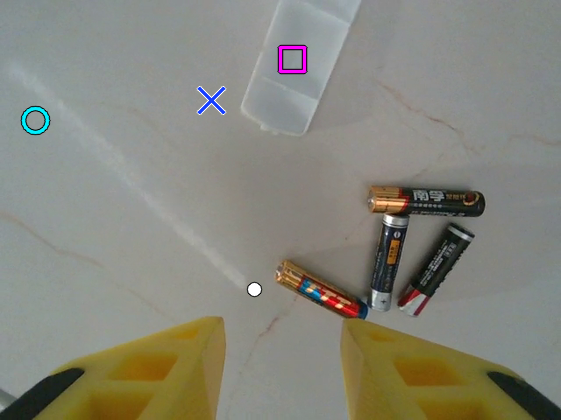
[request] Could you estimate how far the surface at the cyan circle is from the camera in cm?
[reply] 12.3 cm.
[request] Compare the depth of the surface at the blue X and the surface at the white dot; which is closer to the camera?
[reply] The surface at the blue X.
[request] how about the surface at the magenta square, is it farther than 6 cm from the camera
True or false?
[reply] True.
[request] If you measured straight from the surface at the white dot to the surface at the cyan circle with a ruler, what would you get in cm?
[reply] 10.5 cm.
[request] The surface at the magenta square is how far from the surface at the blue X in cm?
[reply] 3.2 cm.
